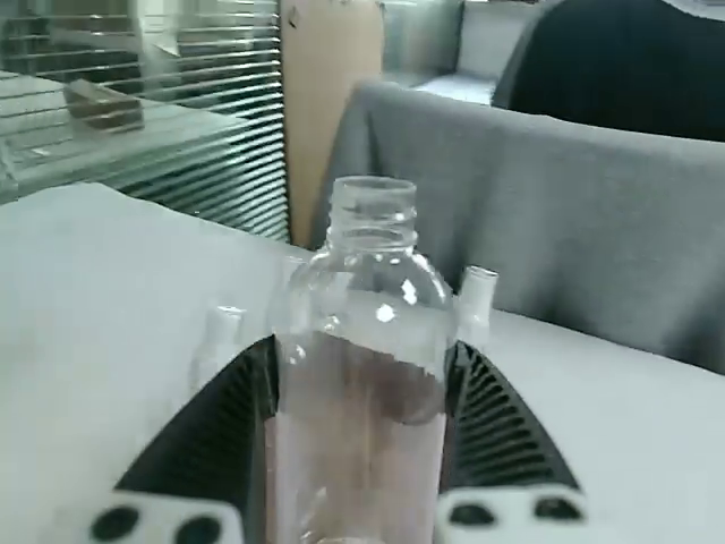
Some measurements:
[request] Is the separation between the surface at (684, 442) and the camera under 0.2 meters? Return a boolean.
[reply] False
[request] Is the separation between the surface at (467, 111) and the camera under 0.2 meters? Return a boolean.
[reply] False
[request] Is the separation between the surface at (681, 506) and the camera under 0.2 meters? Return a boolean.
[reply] False
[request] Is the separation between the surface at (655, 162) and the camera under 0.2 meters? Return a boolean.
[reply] False
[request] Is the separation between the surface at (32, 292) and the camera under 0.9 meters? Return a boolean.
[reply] True
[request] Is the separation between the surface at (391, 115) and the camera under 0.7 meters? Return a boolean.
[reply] True
